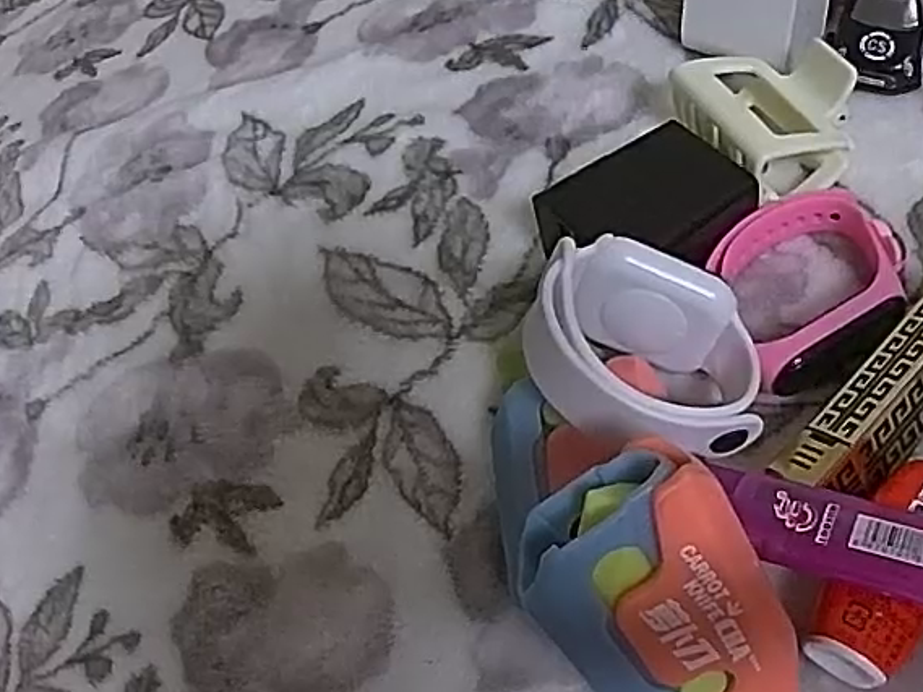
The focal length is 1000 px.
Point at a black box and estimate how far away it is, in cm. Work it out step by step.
Location: (670, 193)
Opposite edges: (559, 180), (756, 201)
Apparent size = sqrt((756 - 559)^2 + (201 - 180)^2) = 198 px
Actual size: about 5.5 cm
Distance = focal length * actual size / apparent size = 1000 * 5.5 / 198 = 27.8 cm
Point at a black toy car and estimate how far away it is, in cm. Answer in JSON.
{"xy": [888, 10], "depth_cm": 30.2}
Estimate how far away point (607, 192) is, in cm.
27.0
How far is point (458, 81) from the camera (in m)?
0.345
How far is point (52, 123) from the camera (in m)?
0.383
